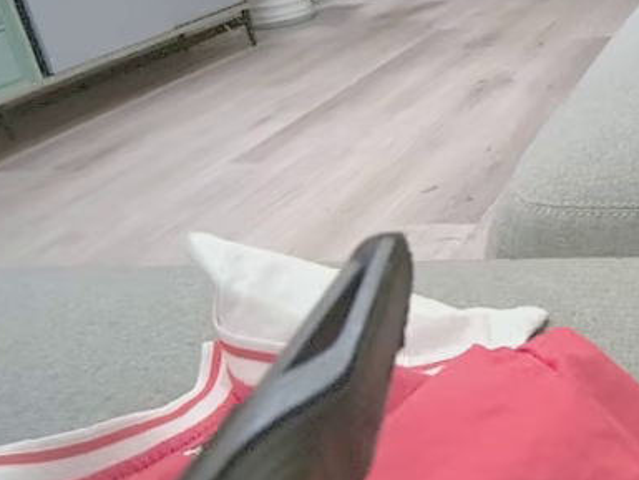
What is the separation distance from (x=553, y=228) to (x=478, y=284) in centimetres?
18.6

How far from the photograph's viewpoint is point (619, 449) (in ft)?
0.657

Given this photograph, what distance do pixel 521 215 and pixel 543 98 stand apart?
52.20 inches

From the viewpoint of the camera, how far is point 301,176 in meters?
1.770

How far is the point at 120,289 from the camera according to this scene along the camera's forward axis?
0.556m

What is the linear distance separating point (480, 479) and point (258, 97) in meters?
2.328

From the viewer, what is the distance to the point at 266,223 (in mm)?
1591

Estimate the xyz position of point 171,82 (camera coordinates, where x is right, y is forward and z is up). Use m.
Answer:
(-0.463, 2.899, 0.518)

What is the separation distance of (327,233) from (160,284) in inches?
36.84

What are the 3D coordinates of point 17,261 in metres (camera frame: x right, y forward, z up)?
(-0.536, 1.735, -0.036)

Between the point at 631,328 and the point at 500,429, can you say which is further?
the point at 631,328

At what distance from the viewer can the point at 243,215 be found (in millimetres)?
1651

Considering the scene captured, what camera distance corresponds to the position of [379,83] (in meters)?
2.323

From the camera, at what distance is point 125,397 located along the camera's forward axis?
404 mm

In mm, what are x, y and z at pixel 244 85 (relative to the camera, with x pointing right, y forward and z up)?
(-216, 2634, 470)

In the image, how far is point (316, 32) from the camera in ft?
10.633

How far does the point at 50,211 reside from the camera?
1.953 m

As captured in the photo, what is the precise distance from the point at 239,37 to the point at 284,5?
0.218 metres

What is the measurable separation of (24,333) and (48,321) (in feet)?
0.044
